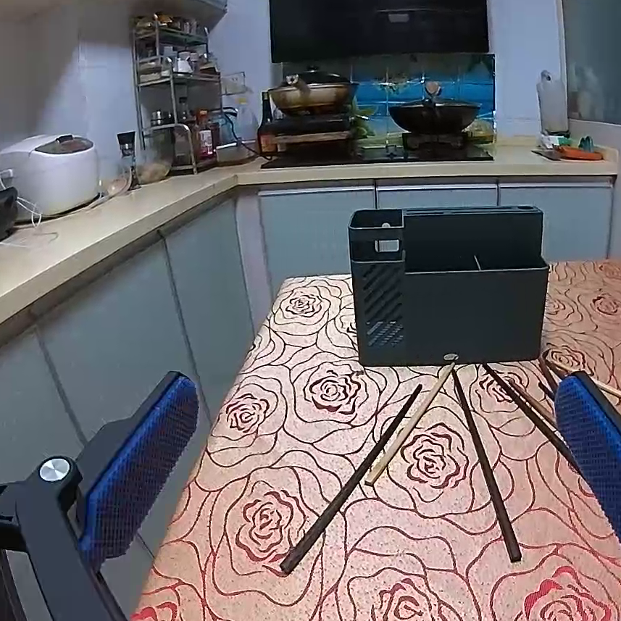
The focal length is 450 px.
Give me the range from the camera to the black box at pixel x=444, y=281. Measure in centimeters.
Roughly 45.7 centimeters.
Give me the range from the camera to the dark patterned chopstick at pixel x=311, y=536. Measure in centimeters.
Roughly 27.1 centimeters.
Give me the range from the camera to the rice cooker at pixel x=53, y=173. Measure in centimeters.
Roughly 89.4 centimeters.
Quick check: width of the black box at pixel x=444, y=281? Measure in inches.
Probably around 8.1 inches.
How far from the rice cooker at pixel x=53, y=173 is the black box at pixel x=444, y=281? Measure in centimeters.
Around 99.7 centimeters, point to point.
